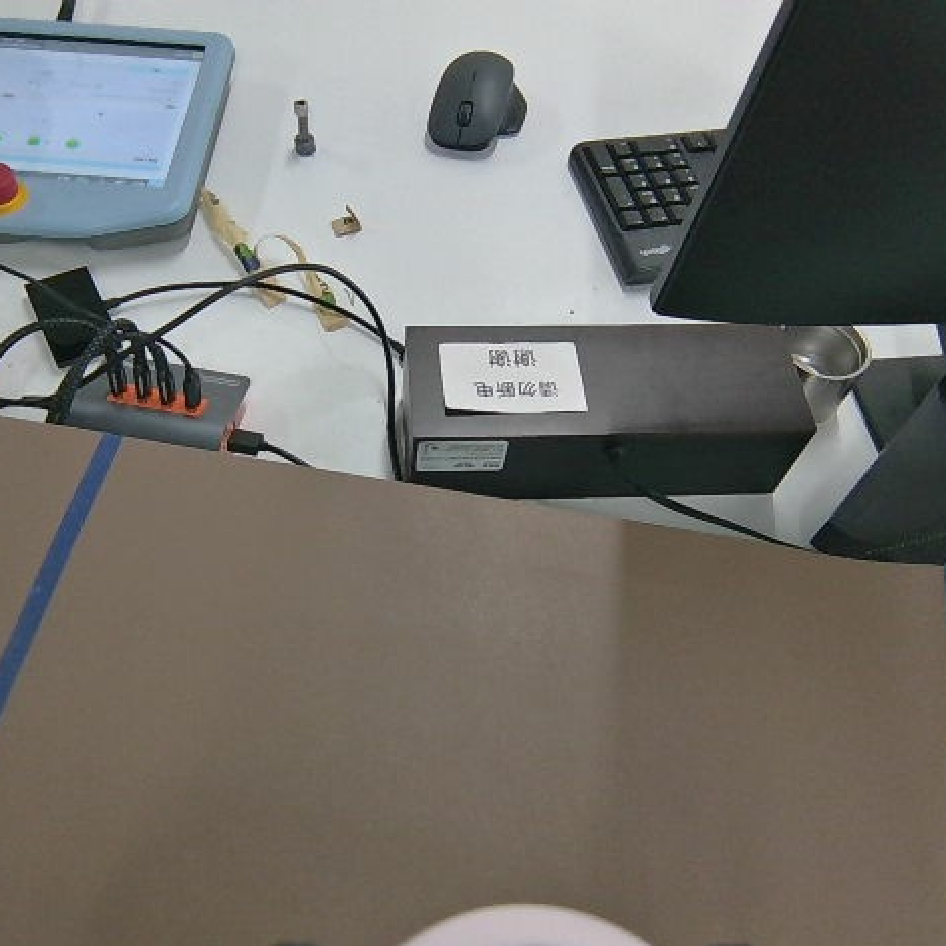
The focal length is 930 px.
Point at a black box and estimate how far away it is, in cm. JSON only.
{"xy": [695, 407], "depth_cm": 52.2}
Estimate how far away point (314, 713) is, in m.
0.380
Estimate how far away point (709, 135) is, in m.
0.728
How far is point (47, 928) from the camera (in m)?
0.333
